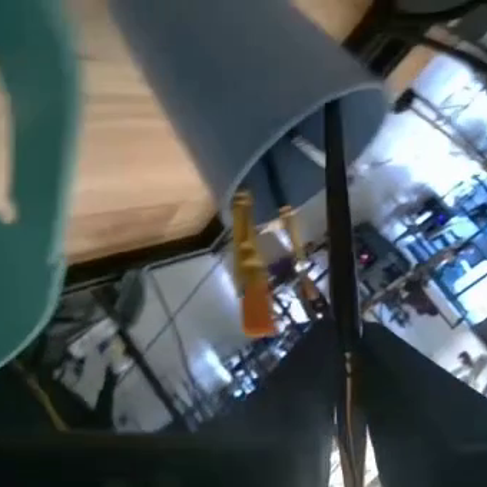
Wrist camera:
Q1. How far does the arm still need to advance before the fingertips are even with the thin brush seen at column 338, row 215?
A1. 0.019 m

